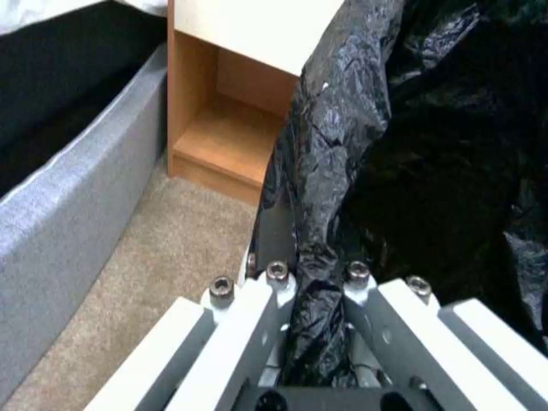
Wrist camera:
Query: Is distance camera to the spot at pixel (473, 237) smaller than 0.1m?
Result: no
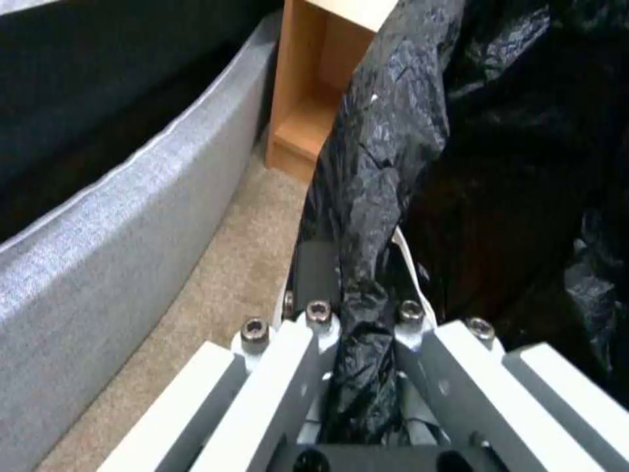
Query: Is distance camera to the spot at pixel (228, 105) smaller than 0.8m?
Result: yes
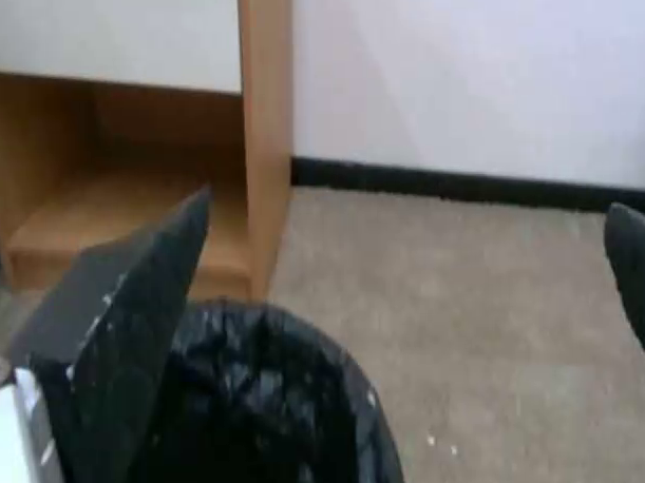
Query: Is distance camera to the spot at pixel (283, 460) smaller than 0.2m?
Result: no
